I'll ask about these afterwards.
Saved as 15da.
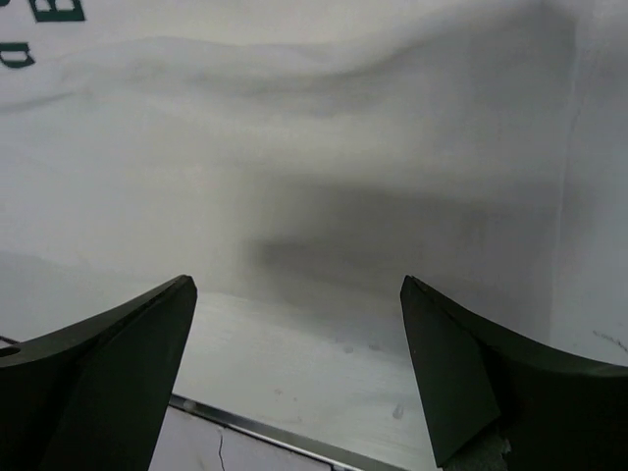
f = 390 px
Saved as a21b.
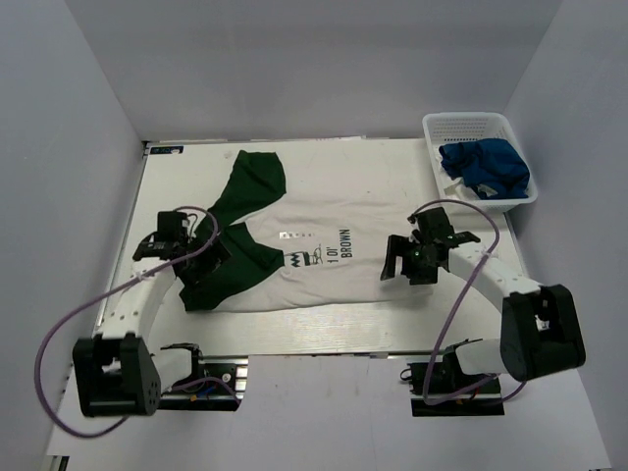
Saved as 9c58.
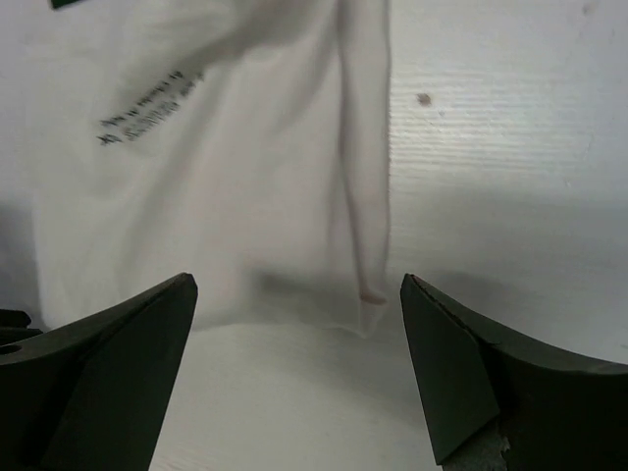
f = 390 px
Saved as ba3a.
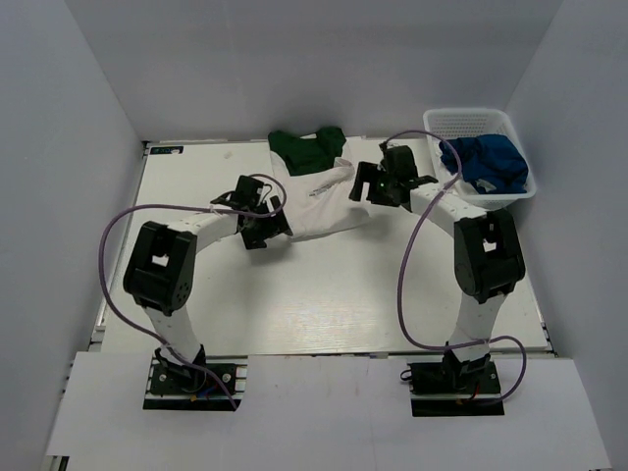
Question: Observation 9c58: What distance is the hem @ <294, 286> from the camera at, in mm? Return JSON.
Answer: {"estimate_mm": 232}

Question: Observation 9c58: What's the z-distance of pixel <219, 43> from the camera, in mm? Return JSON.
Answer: {"estimate_mm": 224}

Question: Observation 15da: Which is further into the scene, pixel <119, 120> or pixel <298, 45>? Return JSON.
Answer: {"estimate": "pixel <119, 120>"}

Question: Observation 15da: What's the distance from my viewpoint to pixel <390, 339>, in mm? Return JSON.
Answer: {"estimate_mm": 191}

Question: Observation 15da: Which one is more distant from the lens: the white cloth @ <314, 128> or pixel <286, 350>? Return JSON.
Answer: {"estimate": "pixel <286, 350>"}

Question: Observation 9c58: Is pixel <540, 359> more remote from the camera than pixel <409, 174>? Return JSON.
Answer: {"estimate": false}

